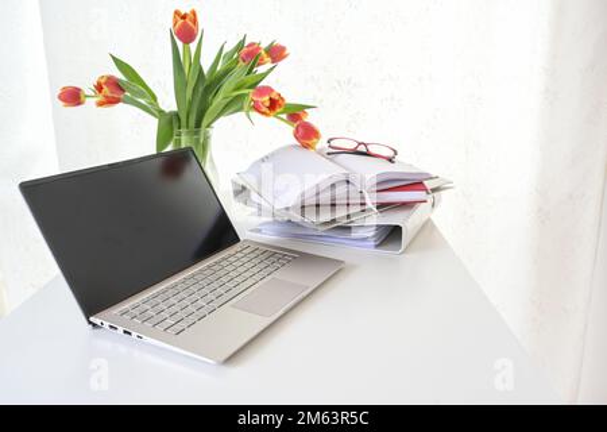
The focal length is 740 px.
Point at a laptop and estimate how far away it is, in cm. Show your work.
Position in the image: (167, 257)
Edge pixels: (19, 186), (286, 311)
Size in the image = √((286 - 19)² + (311 - 186)²) = 295 px
Physical size ≈ 39.0 cm
Distance from the camera = focal length × physical size / size in the image = 740 × 39.0 / 295 = 97.8 cm
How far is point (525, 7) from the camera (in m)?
1.502
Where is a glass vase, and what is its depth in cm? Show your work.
Position in the image: (198, 149)
Edge pixels: (185, 130), (217, 189)
Size in the image = √((217 - 185)² + (189 - 130)²) = 67 px
Physical size ≈ 11.1 cm
Distance from the camera = focal length × physical size / size in the image = 740 × 11.1 / 67 = 122.6 cm
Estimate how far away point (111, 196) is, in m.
0.999
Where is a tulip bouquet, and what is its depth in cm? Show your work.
Position in the image: (201, 91)
Edge pixels: (64, 88), (312, 107)
Size in the image = √((312 - 64)² + (107 - 88)²) = 249 px
Physical size ≈ 40.8 cm
Distance from the camera = focal length × physical size / size in the image = 740 × 40.8 / 249 = 121.3 cm
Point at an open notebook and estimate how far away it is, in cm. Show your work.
Position in the image: (320, 182)
Edge pixels: (235, 184), (432, 177)
Size in the image = √((432 - 235)² + (184 - 177)²) = 197 px
Physical size ≈ 30.8 cm
Distance from the camera = focal length × physical size / size in the image = 740 × 30.8 / 197 = 115.7 cm
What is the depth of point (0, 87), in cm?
162.0
